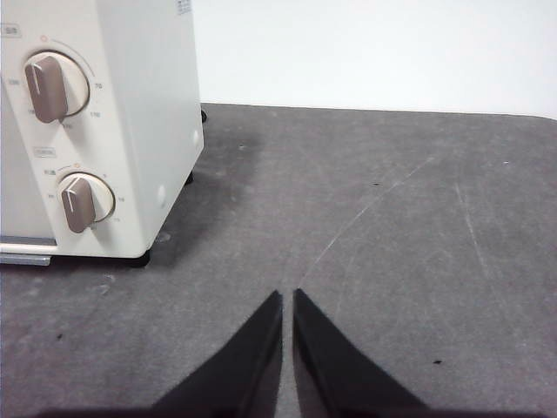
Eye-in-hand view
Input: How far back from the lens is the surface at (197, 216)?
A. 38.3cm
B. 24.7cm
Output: A.
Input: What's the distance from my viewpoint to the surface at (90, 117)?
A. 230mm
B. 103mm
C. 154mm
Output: A.
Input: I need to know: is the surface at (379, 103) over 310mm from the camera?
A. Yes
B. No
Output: A.
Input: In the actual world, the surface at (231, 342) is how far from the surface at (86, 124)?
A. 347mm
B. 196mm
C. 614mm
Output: B.
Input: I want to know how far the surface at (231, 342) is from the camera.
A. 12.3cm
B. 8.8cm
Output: B.
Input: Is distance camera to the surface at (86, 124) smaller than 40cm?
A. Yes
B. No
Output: A.
